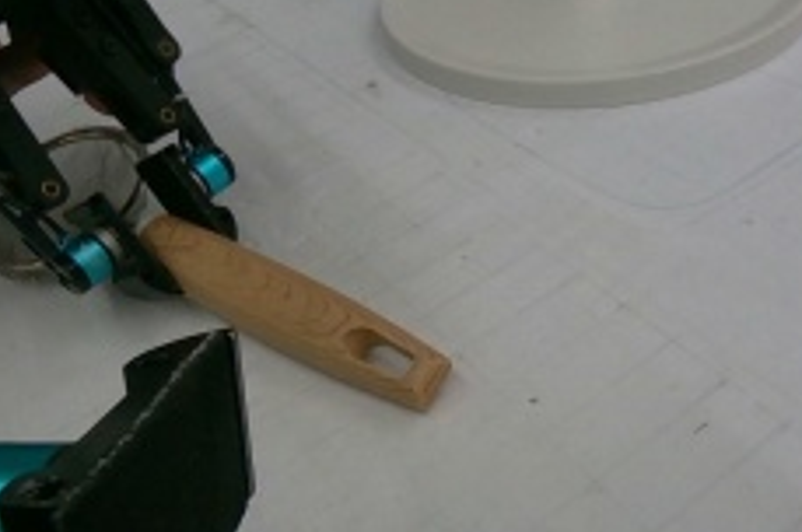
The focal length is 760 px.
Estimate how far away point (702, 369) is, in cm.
20.6
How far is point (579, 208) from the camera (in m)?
0.259
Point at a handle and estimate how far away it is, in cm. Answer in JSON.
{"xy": [243, 285], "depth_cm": 22.8}
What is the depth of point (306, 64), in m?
0.359
